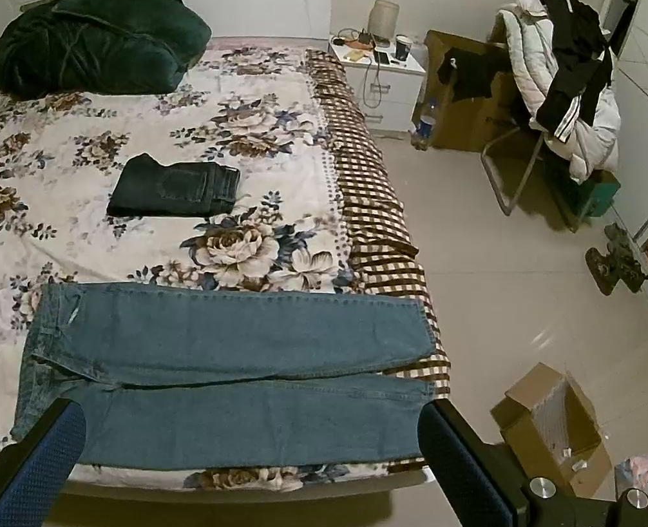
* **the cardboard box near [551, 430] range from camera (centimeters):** 126
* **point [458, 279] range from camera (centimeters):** 162
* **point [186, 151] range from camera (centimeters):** 107
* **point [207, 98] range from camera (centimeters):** 127
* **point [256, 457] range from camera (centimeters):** 63
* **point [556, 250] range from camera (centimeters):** 183
